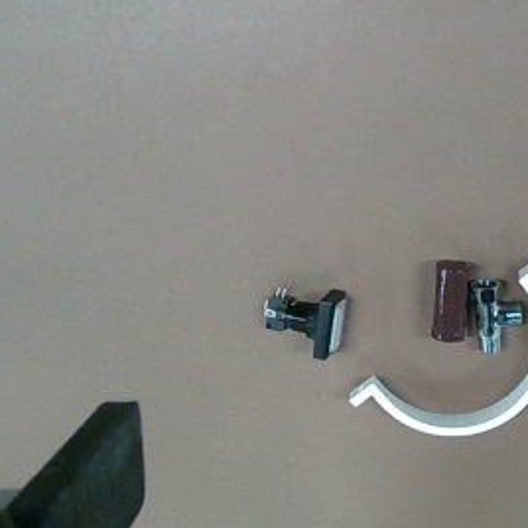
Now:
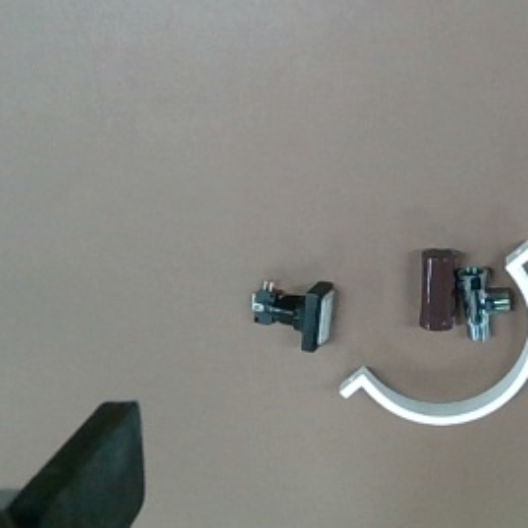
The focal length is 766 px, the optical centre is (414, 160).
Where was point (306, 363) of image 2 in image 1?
[316, 371]
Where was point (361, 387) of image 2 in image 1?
[371, 396]
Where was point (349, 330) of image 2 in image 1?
[361, 338]
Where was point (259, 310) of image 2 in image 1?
[271, 316]
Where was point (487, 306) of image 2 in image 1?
[499, 318]
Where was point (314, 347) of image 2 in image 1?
[325, 355]
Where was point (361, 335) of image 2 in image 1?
[372, 344]
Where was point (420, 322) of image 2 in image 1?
[432, 332]
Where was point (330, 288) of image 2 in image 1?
[342, 296]
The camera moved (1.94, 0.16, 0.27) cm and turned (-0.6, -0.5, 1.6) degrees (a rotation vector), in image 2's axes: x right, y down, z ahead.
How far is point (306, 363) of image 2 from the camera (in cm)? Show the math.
Same point in image 1: (316, 371)
Lens distortion: small
Corrected for the turn = (316, 371) rotated by (0.6, 0.5, -1.6) degrees = (329, 365)
Shift in x = 329 − 306 = 23 px
Pixels from centre = 329 − 414 = -85 px
Depth = (focal length × move right − pixels from centre × move ahead) / shift = (766 × 1.94 − (-85) × 0.27) / 23 = (1486.04 − (-22.95)) / 23 = 1508.99 / 23 = 65.6 cm
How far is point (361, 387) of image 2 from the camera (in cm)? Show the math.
Same point in image 1: (371, 396)
Lens distortion: small
Corrected for the turn = (371, 396) rotated by (0.6, 0.5, -1.6) degrees = (384, 388)
Shift in x = 384 − 361 = 23 px
Pixels from centre = 384 − 414 = -30 px
Depth = (focal length × move right − pixels from centre × move ahead) / shift = (766 × 1.94 − (-30) × 0.27) / 23 = (1486.04 − (-8.1)) / 23 = 1494.14 / 23 = 65.0 cm
